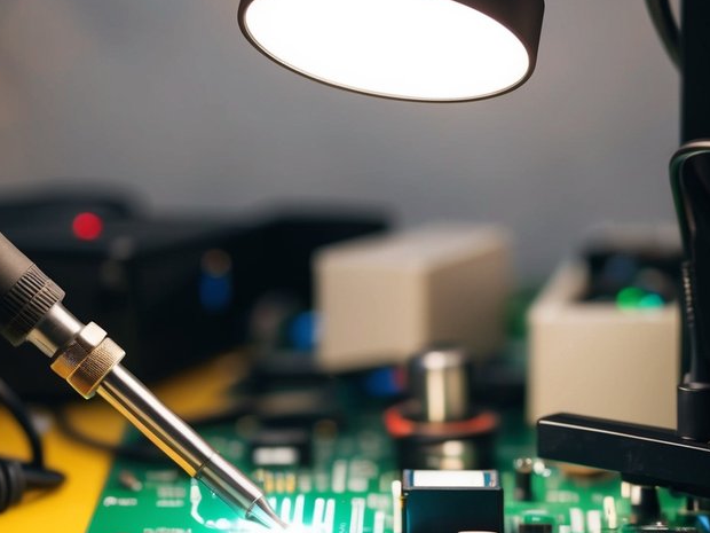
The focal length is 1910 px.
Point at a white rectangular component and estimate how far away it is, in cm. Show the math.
Pixel: (411, 294)
Edge pixels: (320, 316), (510, 268)
Apparent span = √((510 − 320)² + (316 − 268)²) = 196 px
Real span ≈ 7.9 cm
Depth = focal length × real span ÷ apparent span = 1910 × 7.9 ÷ 196 = 77.0 cm
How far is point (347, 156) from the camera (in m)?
0.970
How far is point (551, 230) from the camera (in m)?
0.961
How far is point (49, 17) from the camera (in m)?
0.979
